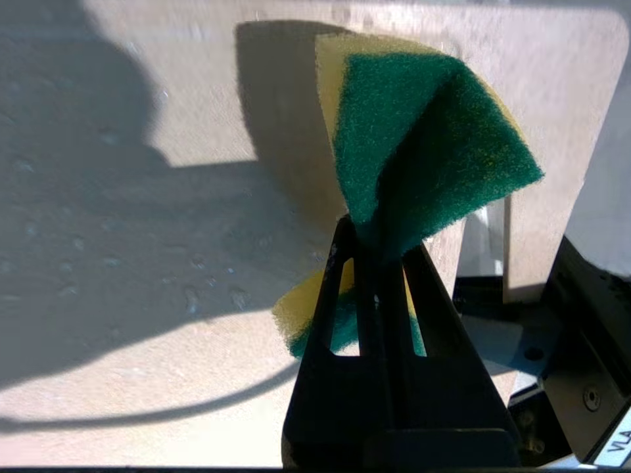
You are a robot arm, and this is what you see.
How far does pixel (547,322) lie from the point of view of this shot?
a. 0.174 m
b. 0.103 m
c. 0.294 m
a

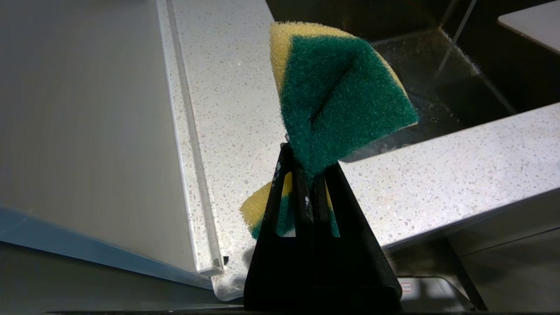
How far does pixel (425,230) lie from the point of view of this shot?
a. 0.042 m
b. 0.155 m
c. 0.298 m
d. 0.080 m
c

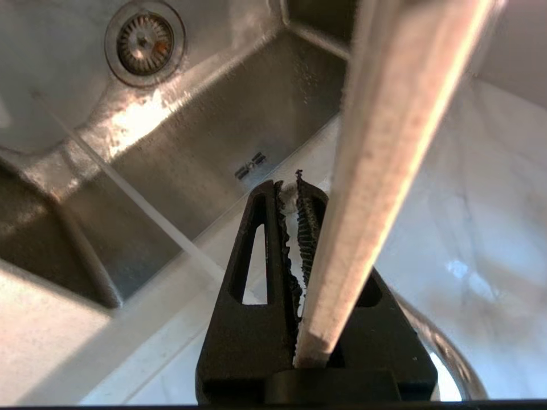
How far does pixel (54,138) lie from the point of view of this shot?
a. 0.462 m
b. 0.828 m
a

